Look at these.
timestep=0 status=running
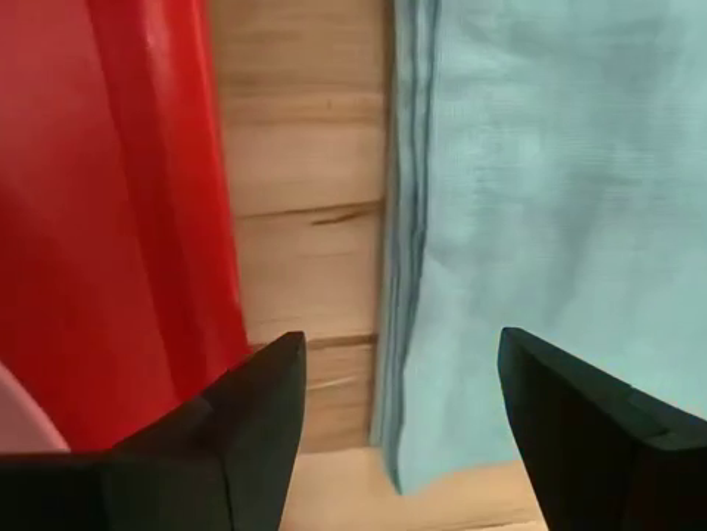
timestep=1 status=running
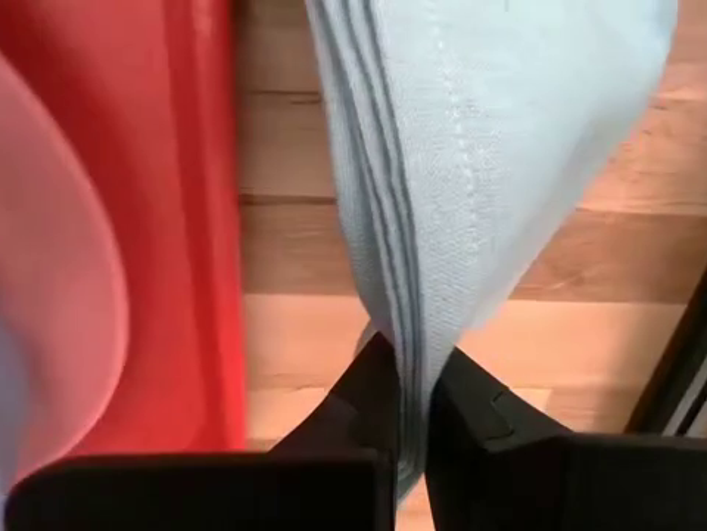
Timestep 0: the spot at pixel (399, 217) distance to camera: 4.5 inches
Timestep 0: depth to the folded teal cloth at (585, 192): 4.7 inches
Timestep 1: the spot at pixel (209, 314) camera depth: 7.2 inches
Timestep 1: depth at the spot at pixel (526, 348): 8.6 inches
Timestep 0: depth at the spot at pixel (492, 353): 5.5 inches
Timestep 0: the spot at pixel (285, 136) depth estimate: 4.0 inches
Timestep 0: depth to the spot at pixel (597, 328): 5.5 inches
